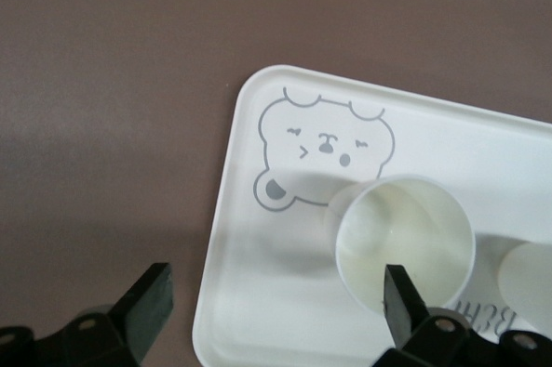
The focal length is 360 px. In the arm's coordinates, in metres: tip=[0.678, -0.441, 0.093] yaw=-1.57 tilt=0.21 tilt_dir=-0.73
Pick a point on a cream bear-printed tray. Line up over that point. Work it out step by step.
Cream bear-printed tray: pixel (313, 132)
Spot straight below the gripper: (268, 243)
Gap right in the image ≈ 0.033 m
Gap up in the image ≈ 0.080 m
Image right, in the arm's axes = (cos(yaw), sin(yaw)) = (cos(-1.57), sin(-1.57)) = (0.001, -1.000)
Image up, in the arm's axes = (-sin(yaw), cos(yaw)) = (1.000, 0.001)
Move = gap right × image right + gap up × image up = 0.033 × (0.001, -1.000) + 0.080 × (1.000, 0.001) = (0.080, -0.033) m
New position = tip + move = (0.678, -0.441) + (0.080, -0.033) = (0.758, -0.474) m
Distance to move = √(0.080² + (-0.033)²) = 0.087 m
Lined up already (within 0.02 m)? 0.087 ≥ 0.02, so no
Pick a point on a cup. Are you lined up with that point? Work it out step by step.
Cup: pixel (396, 220)
Spot straight below the gripper: (268, 243)
Gap right in the image ≈ 0.093 m
Gap up in the image ≈ 0.014 m
Image right, in the arm's axes = (cos(yaw), sin(yaw)) = (cos(-1.57), sin(-1.57)) = (0.001, -1.000)
Image up, in the arm's axes = (-sin(yaw), cos(yaw)) = (1.000, 0.001)
Move = gap right × image right + gap up × image up = 0.093 × (0.001, -1.000) + 0.014 × (1.000, 0.001) = (0.014, -0.093) m
New position = tip + move = (0.678, -0.441) + (0.014, -0.093) = (0.692, -0.534) m
Distance to move = √(0.014² + (-0.093)²) = 0.094 m
Lined up (within 0.02 m)? 0.094 ≥ 0.02, so no
